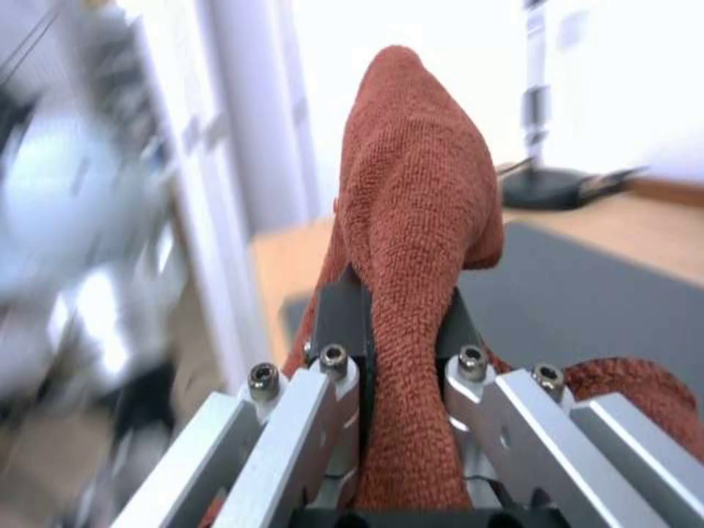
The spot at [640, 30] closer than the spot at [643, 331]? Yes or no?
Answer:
No.
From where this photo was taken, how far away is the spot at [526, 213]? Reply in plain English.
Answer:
I'd say 57.4 centimeters.
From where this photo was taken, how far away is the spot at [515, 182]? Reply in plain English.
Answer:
It's roughly 63.5 centimeters from the lens.
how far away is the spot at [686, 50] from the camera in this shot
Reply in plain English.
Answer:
The spot at [686, 50] sits about 52.9 centimeters away.
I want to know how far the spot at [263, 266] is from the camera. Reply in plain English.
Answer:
That's 57.3 centimeters.
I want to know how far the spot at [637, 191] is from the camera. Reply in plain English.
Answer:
57.0 centimeters from the camera.
